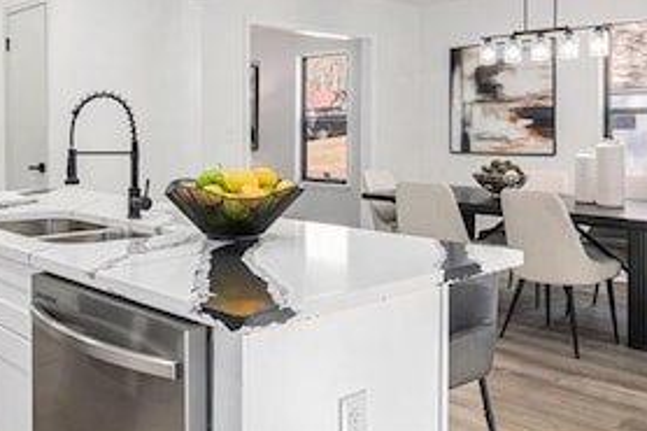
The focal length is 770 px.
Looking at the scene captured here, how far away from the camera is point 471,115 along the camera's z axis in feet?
23.7

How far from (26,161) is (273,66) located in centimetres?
360

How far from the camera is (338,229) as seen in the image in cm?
230

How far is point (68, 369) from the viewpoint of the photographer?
1.67 meters

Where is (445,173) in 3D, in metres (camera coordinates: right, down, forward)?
(1.14, -0.41, 7.44)

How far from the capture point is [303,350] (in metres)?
1.42

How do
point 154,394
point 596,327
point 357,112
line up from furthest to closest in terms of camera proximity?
point 357,112
point 596,327
point 154,394

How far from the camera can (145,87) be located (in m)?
5.32

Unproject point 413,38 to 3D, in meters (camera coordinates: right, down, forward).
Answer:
(0.85, -1.72, 7.43)

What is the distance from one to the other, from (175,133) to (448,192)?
2.01 m

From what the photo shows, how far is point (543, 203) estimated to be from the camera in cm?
421

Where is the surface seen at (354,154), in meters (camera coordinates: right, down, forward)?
(0.29, -0.60, 7.44)

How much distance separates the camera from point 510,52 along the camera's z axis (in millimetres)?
5181

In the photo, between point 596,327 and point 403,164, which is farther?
point 403,164

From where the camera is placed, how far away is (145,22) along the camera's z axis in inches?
207

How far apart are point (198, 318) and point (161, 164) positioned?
14.2ft

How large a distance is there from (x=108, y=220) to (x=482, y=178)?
3063mm

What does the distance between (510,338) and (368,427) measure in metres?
3.23

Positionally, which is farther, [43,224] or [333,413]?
[43,224]

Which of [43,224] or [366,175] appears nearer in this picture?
[43,224]

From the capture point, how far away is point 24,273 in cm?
188

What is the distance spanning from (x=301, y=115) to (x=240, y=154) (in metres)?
2.29

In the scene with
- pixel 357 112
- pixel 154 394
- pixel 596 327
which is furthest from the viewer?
pixel 357 112
